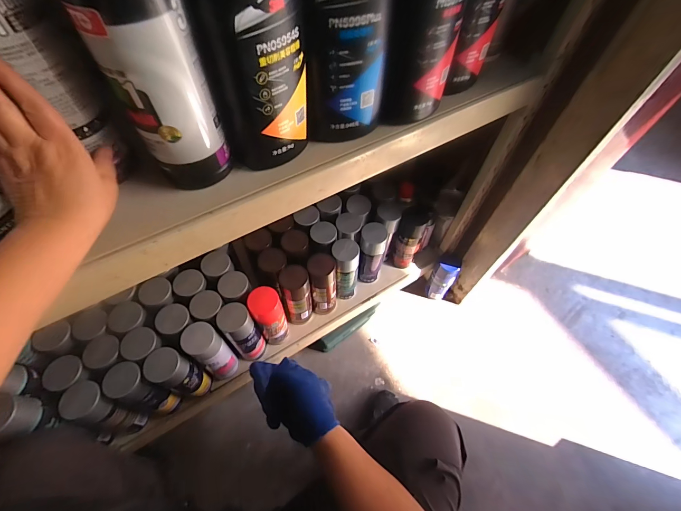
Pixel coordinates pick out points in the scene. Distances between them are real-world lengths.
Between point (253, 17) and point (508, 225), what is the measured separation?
0.650m

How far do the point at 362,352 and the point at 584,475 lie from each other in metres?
0.650

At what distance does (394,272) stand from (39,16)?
805mm

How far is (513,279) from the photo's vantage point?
1.102 meters

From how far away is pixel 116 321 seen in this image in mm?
634

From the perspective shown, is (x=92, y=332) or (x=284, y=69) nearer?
(x=284, y=69)

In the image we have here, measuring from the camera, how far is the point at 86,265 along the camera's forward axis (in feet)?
0.999

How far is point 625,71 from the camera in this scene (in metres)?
0.447

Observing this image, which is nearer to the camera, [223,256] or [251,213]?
[251,213]

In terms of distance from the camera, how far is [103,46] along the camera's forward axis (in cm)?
23.8

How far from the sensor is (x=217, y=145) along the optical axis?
1.123 ft

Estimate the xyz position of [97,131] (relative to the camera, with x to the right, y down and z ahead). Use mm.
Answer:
(-239, -122, 323)

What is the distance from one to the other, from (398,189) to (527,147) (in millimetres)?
310

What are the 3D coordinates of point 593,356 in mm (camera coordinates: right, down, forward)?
(810, 324, 1052)

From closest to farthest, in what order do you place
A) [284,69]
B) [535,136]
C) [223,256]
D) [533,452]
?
[284,69], [535,136], [223,256], [533,452]

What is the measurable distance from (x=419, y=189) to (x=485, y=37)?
42.5 cm

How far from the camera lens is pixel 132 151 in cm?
36.9

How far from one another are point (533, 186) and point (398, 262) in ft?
1.257

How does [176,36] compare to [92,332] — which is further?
[92,332]

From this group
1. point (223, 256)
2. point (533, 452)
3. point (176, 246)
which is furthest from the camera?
point (533, 452)

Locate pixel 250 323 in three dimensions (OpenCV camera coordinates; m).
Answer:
(-0.184, 0.139, 0.673)

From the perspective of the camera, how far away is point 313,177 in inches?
15.32

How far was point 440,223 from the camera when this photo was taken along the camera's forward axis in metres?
0.854
